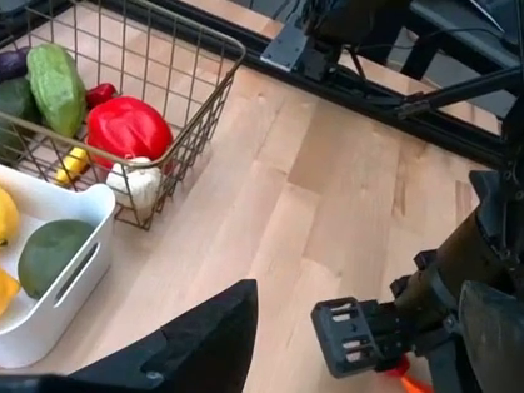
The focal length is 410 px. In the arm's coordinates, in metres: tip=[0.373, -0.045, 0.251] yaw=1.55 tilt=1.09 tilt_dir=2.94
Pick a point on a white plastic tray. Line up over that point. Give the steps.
White plastic tray: pixel (10, 343)
Where the gripper would land: below the picture
Error right in the picture ~ -0.144 m
Error up in the picture ~ 0.053 m
Picture right, in the arm's axes = (cos(yaw), sin(yaw)) = (cos(1.55), sin(1.55)) = (0.021, 1.000)
Picture up, in the arm's axes = (-sin(yaw), cos(yaw)) = (-1.000, 0.021)
Move = error right * picture right + error up * picture up = -0.144 * (0.021, 1.000) + 0.053 * (-1.000, 0.021) = (-0.056, -0.143) m
Goal = tip + move = (0.373, -0.045) + (-0.056, -0.143) = (0.317, -0.188) m
Length of the move = sqrt((-0.056)**2 + (-0.143)**2) = 0.154 m
Already lined up (within 0.02 m)? 0.154 >= 0.02, so no
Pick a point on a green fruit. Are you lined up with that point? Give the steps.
Green fruit: pixel (58, 239)
Where the gripper would land: below the picture
Error right in the picture ~ -0.149 m
Error up in the picture ~ 0.139 m
Picture right, in the arm's axes = (cos(yaw), sin(yaw)) = (cos(1.55), sin(1.55)) = (0.021, 1.000)
Picture up, in the arm's axes = (-sin(yaw), cos(yaw)) = (-1.000, 0.021)
Move = error right * picture right + error up * picture up = -0.149 * (0.021, 1.000) + 0.139 * (-1.000, 0.021) = (-0.142, -0.146) m
Goal = tip + move = (0.373, -0.045) + (-0.142, -0.146) = (0.231, -0.191) m
Length of the move = sqrt((-0.142)**2 + (-0.146)**2) = 0.204 m
Lined up (within 0.02 m)? 0.204 >= 0.02, so no
